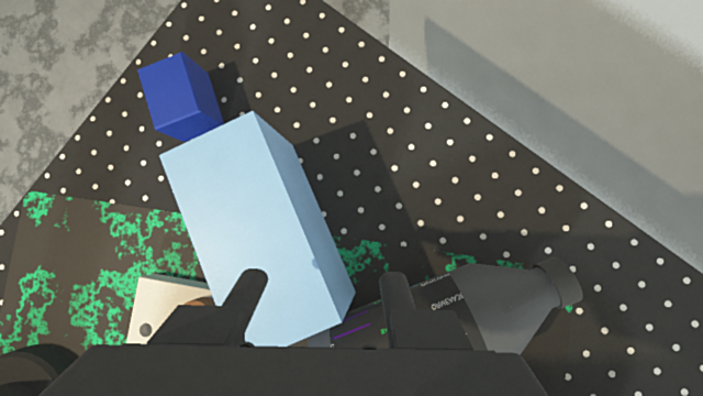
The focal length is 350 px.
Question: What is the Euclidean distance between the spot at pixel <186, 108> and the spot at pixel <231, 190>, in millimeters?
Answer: Approximately 98 millimetres.

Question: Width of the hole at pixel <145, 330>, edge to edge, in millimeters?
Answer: Approximately 11 millimetres.

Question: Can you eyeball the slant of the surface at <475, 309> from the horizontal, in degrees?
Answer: Approximately 22 degrees.

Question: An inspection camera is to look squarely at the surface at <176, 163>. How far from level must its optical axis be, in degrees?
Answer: Approximately 90 degrees.

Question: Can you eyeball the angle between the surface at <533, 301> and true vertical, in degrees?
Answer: Approximately 61 degrees.

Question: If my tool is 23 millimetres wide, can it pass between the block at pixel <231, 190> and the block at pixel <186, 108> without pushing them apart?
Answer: Yes.

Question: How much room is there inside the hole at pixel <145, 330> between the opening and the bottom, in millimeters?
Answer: Approximately 8 millimetres.

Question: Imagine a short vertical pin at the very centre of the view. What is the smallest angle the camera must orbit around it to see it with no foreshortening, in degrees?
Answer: Approximately 83 degrees.

